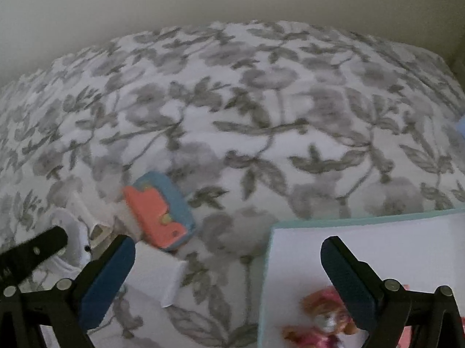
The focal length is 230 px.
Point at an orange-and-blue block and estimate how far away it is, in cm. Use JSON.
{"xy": [159, 214], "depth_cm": 18.2}
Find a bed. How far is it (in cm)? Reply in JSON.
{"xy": [258, 118], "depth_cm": 23.1}
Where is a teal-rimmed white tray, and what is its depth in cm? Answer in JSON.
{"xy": [379, 221], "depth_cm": 15.2}
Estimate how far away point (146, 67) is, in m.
0.30
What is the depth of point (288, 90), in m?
0.24
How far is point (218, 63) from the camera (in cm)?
28.1
